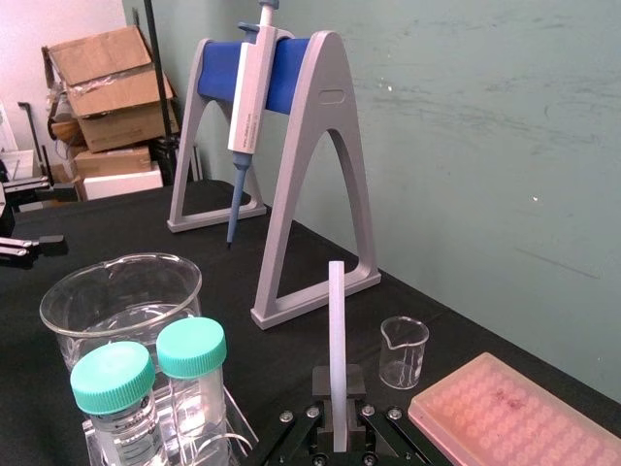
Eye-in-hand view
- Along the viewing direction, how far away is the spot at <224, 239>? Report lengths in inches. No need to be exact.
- 23 inches
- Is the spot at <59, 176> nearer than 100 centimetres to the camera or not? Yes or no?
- no
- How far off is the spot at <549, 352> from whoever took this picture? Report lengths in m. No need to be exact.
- 0.61 metres
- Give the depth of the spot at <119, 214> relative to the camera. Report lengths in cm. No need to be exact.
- 67 centimetres
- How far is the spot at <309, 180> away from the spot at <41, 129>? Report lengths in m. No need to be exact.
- 2.03 metres
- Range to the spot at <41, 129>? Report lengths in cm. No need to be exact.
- 222 centimetres
